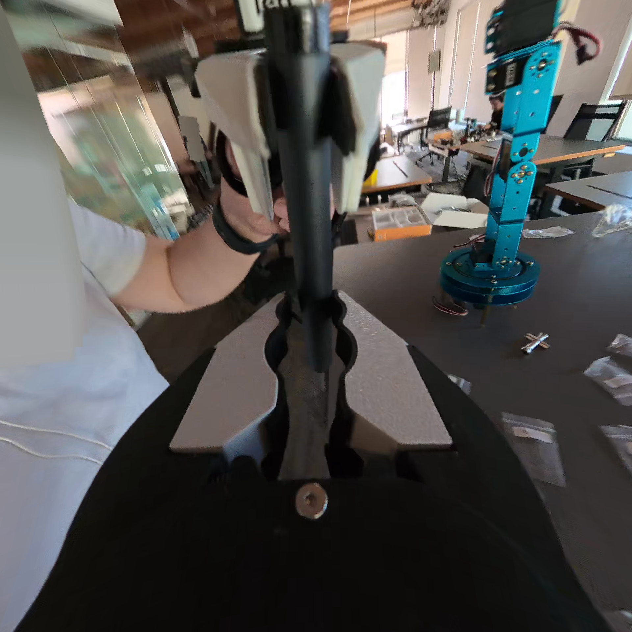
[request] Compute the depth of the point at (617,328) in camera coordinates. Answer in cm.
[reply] Looks like 34.5cm.
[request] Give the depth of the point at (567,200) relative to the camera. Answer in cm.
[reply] Looks like 172.2cm.
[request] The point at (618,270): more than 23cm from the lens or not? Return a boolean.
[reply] True
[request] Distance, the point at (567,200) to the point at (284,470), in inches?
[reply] I get 94.1in.
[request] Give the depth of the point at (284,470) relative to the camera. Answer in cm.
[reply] That's 27.4cm.
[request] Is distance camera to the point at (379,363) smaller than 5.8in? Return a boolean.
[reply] True
